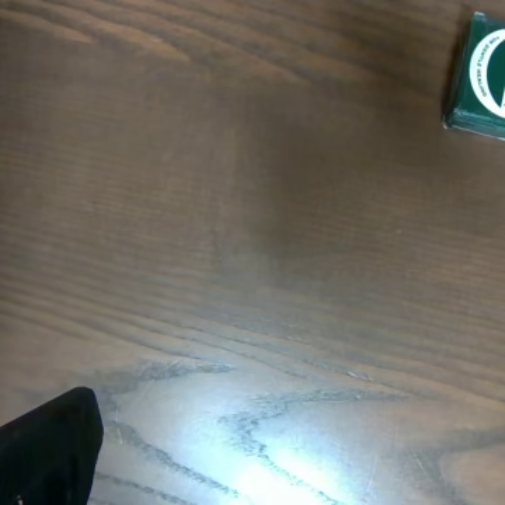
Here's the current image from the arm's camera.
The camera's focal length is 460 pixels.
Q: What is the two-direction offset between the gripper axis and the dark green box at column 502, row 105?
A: Move 11.0 centimetres right and 3.3 centimetres up.
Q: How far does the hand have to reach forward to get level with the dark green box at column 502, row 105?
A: About 20.6 centimetres along the axis.
